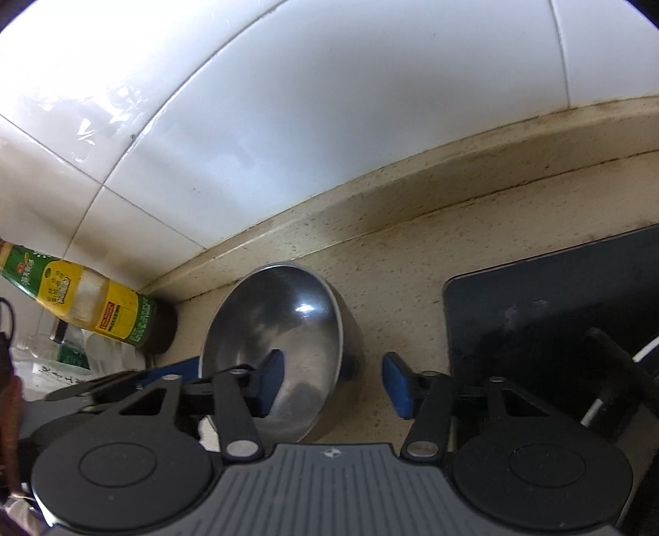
| closer to viewer the spot at pixel [419, 64] vs the spot at pixel [393, 194] | the spot at pixel [419, 64] |
| how much farther the spot at pixel [87, 233] is than the spot at pixel [367, 291] | 3.7 centimeters |
| distance camera to the spot at pixel [243, 260] | 27.7 centimeters |
